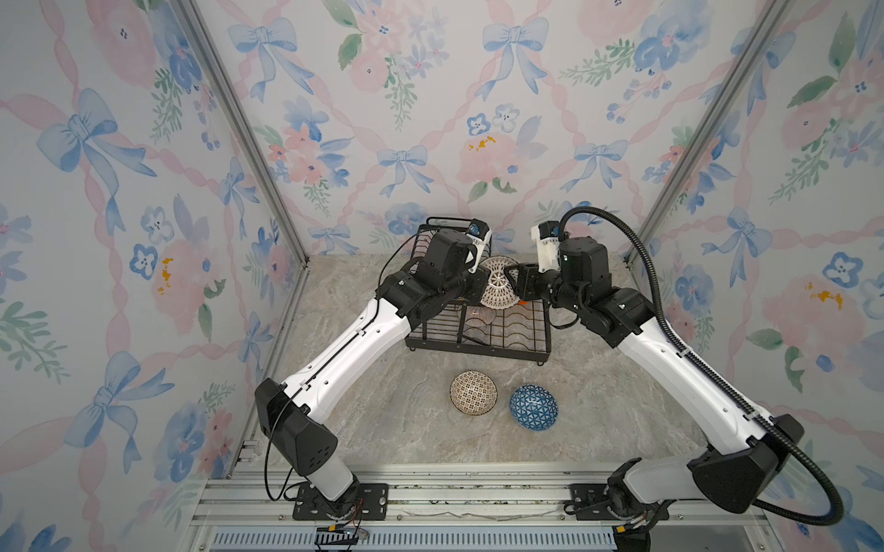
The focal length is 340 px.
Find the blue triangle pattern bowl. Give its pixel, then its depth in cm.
(533, 406), 88.3 cm
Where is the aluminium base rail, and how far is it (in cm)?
(395, 510), 74.4 cm
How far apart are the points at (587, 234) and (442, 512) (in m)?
0.955
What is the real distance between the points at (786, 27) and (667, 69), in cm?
20.7
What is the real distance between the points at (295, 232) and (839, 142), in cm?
132.6
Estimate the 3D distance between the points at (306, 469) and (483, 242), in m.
0.452
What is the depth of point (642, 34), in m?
0.762
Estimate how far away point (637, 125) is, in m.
0.914
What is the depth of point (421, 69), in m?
0.816
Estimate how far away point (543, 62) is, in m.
0.806
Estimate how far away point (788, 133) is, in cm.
71.2
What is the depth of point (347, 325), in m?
1.055
